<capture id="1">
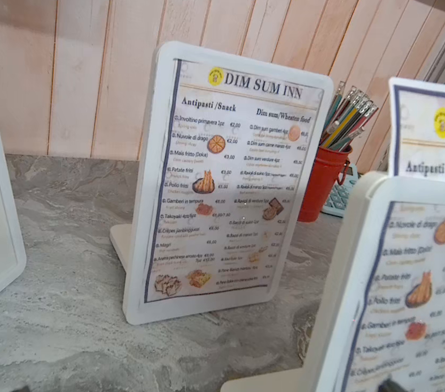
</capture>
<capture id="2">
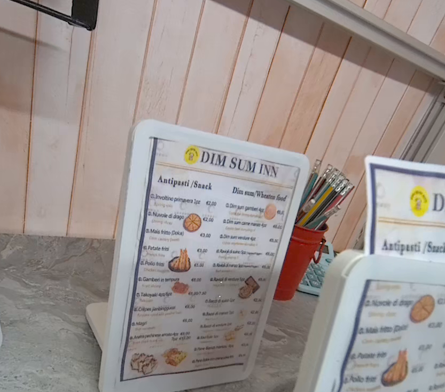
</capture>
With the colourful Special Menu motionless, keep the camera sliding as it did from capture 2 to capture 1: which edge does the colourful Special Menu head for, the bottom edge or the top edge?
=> the top edge
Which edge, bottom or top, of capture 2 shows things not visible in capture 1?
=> top
